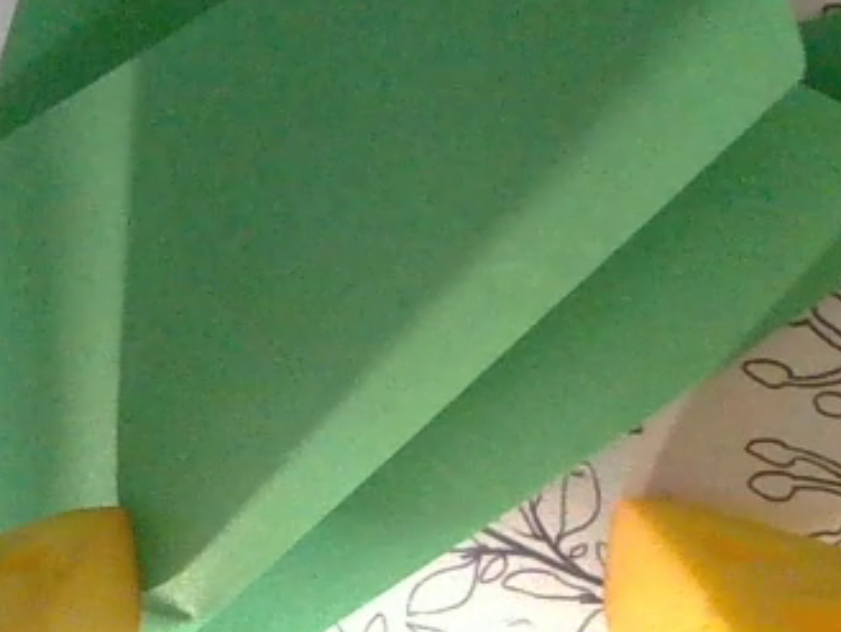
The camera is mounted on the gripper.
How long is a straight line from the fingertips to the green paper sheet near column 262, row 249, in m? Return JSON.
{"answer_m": 0.033}

